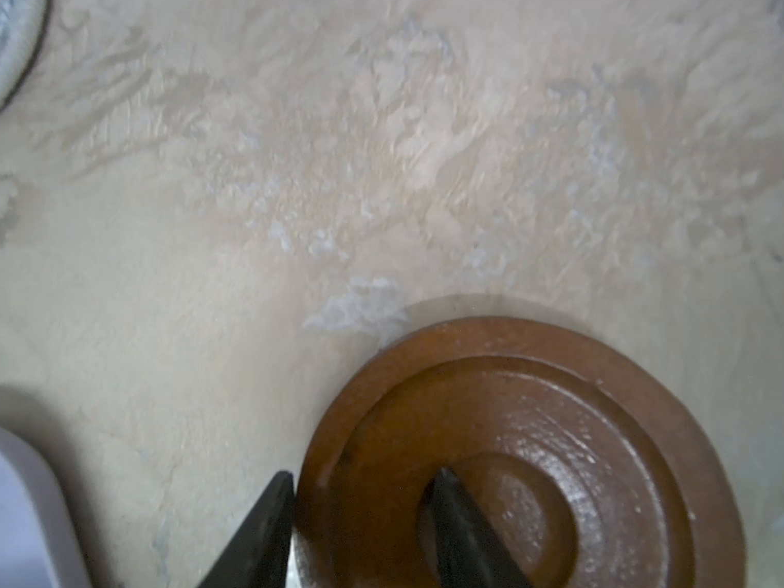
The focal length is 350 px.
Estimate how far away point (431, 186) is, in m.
0.103
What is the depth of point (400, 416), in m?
0.094
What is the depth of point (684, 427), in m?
0.081
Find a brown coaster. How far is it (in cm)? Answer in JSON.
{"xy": [581, 456], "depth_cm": 8.6}
